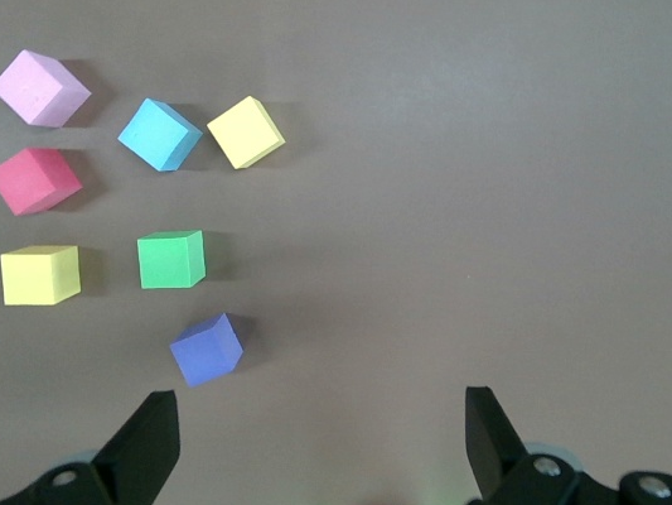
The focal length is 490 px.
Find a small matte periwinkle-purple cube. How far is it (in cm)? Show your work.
Location: (207, 350)
Edges: (178, 363), (236, 338)
Size in pixels = √((236 − 178)² + (363 − 338)²) = 63 px
Real size ≈ 7.5 cm
Depth = focal length × real size ÷ size in pixels = 490 × 7.5 ÷ 63 = 58.3 cm
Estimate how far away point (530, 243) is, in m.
0.636
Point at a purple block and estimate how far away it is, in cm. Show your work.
Location: (37, 85)
Edges: (17, 114), (62, 66)
Size in pixels = √((62 − 17)² + (114 − 66)²) = 66 px
Real size ≈ 7.8 cm
Depth = focal length × real size ÷ size in pixels = 490 × 7.8 ÷ 66 = 57.9 cm
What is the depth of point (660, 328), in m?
0.651
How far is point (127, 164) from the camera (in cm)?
62.5
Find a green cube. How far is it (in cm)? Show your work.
Location: (170, 255)
Edges: (139, 261), (203, 258)
Size in pixels = √((203 − 139)² + (261 − 258)²) = 64 px
Real size ≈ 7.6 cm
Depth = focal length × real size ÷ size in pixels = 490 × 7.6 ÷ 64 = 58.2 cm
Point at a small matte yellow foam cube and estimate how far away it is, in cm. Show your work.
Location: (246, 134)
Edges: (230, 108), (261, 157)
Size in pixels = √((261 − 230)² + (157 − 108)²) = 58 px
Real size ≈ 6.5 cm
Depth = focal length × real size ÷ size in pixels = 490 × 6.5 ÷ 58 = 54.9 cm
